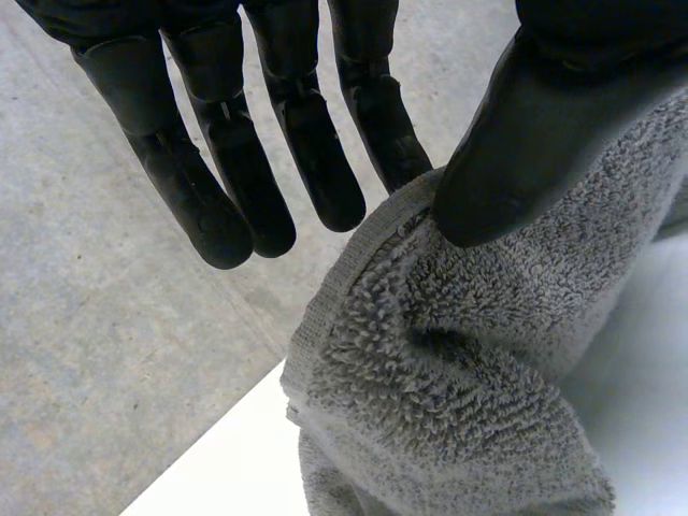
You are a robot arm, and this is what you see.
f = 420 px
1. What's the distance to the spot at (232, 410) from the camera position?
approximately 25.5 inches
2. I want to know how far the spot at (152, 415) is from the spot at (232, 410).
approximately 4.5 inches
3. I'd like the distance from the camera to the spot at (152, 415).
approximately 24.1 inches
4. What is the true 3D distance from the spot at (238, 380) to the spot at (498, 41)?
approximately 40.8 inches
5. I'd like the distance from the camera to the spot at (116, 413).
approximately 23.3 inches
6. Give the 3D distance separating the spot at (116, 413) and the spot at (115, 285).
approximately 7.2 inches
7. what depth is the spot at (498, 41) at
approximately 42.7 inches
